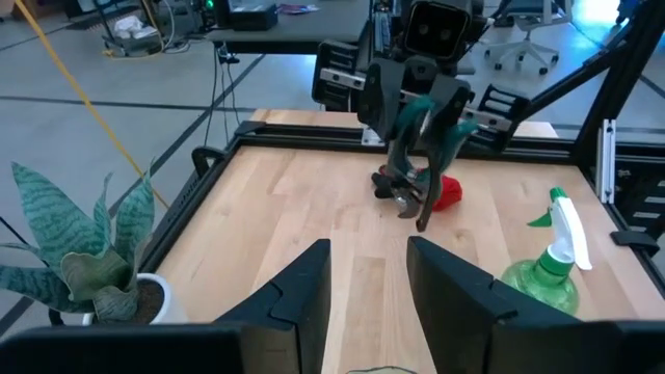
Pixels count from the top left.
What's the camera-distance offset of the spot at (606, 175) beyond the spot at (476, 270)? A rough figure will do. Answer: About 21in.
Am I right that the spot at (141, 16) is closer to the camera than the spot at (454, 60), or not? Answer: Nope.
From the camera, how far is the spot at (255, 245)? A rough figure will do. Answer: About 21in.
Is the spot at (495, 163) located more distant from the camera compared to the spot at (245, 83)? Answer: Nope.
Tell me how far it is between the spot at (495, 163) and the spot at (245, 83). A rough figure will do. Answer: About 118in.
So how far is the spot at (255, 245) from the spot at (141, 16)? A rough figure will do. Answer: About 200in.
